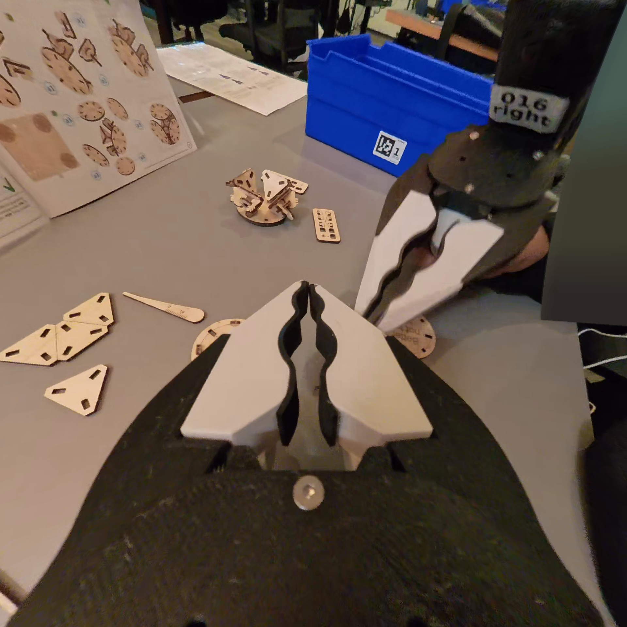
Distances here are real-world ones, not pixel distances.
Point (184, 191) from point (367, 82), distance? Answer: 258 millimetres
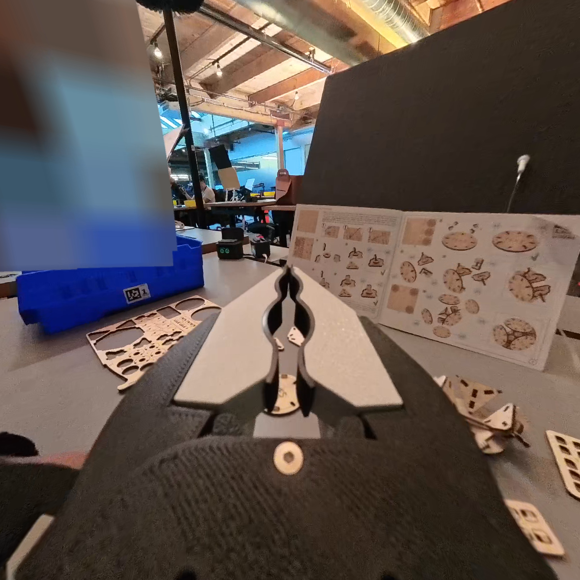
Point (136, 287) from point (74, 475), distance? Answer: 409 millimetres
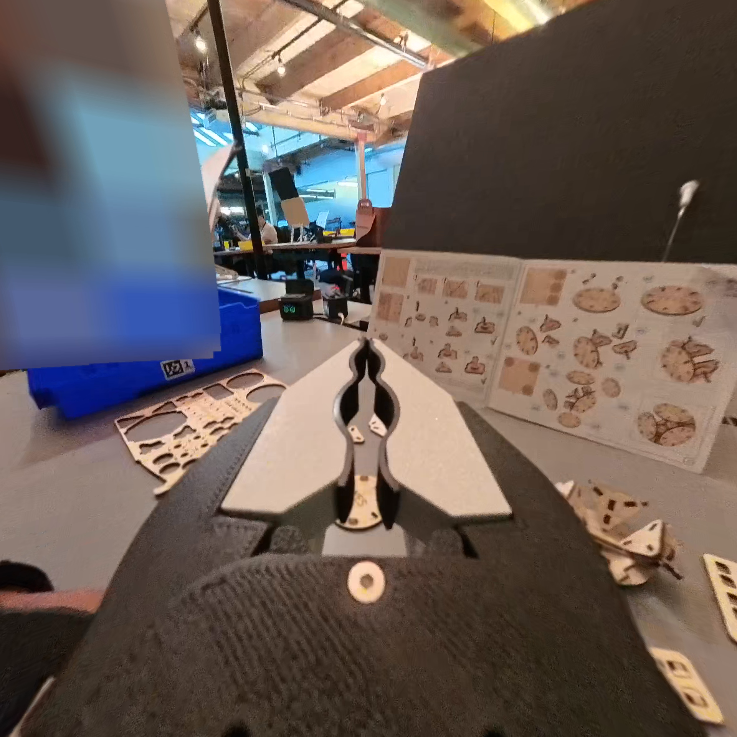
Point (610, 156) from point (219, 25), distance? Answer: 1787 millimetres
